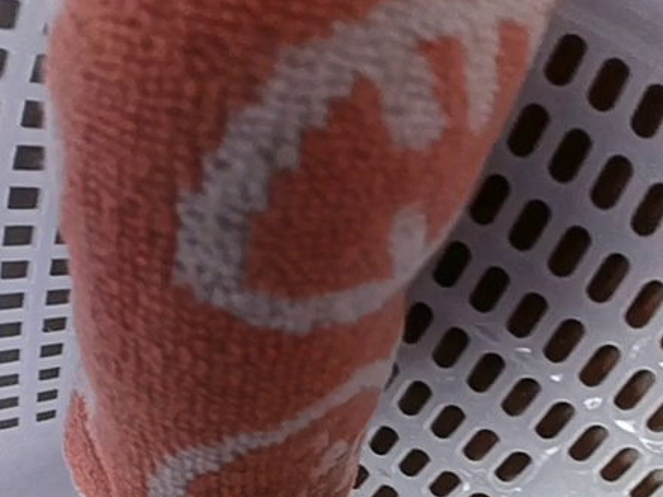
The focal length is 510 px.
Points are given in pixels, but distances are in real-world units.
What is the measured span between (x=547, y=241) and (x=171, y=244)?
7.4cm

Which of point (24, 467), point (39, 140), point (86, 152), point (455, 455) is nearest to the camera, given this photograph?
point (86, 152)

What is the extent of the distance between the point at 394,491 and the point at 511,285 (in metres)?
0.07

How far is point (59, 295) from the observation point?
0.12 metres

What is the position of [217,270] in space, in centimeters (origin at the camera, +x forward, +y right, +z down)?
(5.9, -1.3, 0.3)

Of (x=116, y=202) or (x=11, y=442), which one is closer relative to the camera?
(x=116, y=202)

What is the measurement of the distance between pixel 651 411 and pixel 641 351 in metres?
0.01

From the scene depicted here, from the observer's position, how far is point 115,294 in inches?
2.42

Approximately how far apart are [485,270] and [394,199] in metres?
0.05

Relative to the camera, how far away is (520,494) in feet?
0.37

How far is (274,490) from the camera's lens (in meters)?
0.07

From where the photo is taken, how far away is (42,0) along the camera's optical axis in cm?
8.0

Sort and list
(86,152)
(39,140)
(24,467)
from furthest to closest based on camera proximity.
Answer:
(24,467), (39,140), (86,152)

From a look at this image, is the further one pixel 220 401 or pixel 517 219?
pixel 517 219

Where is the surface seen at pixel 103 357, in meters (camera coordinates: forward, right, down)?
(0.067, -0.032, 0.015)

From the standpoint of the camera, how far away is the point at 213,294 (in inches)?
2.36

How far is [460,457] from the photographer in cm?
11.8

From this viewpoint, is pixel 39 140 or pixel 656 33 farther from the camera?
pixel 39 140

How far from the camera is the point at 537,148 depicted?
95 millimetres

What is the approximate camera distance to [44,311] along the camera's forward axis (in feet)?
0.41

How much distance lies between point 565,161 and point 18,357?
147mm

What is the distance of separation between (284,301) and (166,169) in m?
0.02

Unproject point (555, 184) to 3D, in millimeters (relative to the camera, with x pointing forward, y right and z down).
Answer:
(95, 44, -13)
